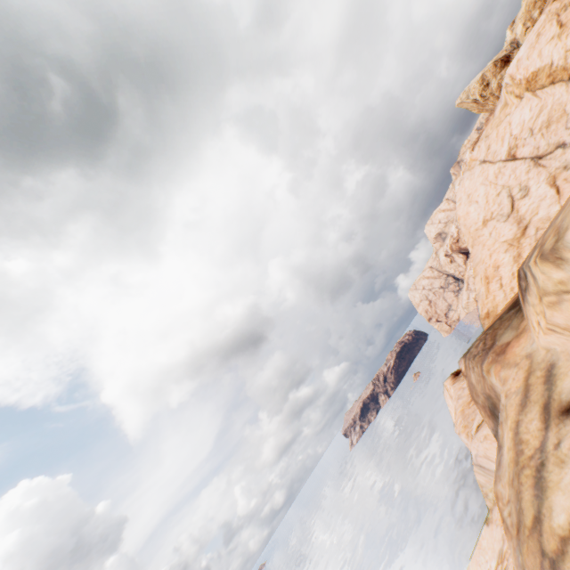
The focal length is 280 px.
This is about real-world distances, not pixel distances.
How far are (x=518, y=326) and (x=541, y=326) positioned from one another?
8.03ft

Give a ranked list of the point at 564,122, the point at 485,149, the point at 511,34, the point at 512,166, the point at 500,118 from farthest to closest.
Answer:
the point at 511,34, the point at 485,149, the point at 500,118, the point at 512,166, the point at 564,122

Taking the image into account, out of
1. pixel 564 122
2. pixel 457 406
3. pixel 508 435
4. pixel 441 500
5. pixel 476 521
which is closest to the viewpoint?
pixel 508 435

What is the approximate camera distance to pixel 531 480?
582 cm

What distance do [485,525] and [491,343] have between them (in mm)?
9820

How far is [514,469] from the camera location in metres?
6.40

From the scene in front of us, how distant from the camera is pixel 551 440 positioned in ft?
18.8

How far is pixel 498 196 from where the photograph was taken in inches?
634

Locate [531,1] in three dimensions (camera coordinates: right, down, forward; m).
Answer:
(54.95, -63.30, 63.59)

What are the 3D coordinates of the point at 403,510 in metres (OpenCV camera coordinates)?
(29.29, 56.05, 70.75)

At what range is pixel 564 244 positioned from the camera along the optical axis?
15.5 feet

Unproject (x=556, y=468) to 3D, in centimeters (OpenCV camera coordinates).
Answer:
(514, 348, 540)

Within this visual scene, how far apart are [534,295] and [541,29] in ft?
44.1

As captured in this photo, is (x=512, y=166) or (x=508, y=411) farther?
(x=512, y=166)

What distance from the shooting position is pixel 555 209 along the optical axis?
13.0m

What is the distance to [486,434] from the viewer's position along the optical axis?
1373 centimetres

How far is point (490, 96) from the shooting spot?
238 ft

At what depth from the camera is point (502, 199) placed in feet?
51.9

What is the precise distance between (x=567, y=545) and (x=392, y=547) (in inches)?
3290

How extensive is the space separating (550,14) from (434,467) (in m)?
84.4

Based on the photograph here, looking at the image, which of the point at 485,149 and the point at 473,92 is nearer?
the point at 485,149

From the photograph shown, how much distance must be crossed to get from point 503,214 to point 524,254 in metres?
2.72
